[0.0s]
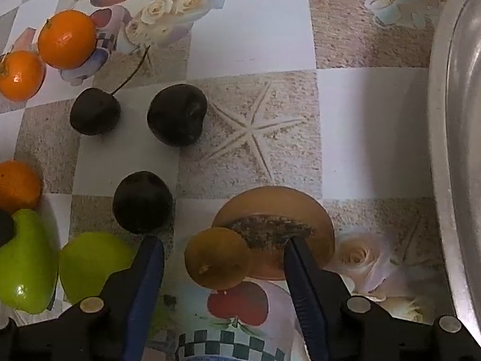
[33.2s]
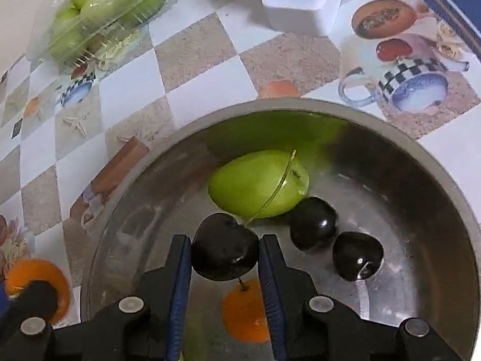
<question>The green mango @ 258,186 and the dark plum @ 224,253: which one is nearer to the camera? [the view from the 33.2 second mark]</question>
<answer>the dark plum</answer>
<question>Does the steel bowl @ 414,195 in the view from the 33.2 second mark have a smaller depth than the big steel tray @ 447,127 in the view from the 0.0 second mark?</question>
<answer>no</answer>
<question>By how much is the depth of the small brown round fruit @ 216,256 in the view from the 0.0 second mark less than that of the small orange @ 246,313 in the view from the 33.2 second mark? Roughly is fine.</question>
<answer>0.03 metres</answer>
